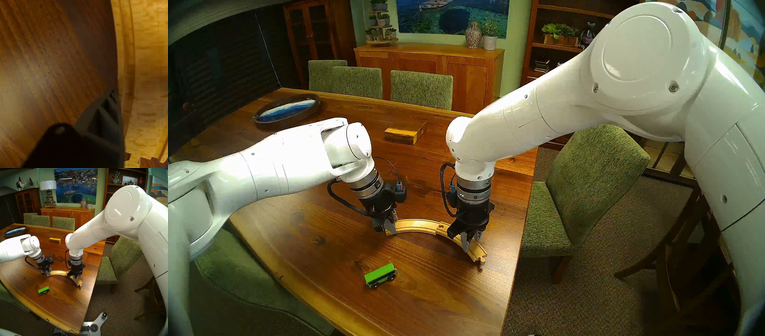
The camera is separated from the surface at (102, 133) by 4.0 in.
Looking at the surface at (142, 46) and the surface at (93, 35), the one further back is the surface at (93, 35).
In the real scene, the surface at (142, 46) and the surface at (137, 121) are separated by 2.0 in, point to point.
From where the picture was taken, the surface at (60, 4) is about 5.2 in away.
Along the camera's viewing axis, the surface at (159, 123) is 4.9 in out.
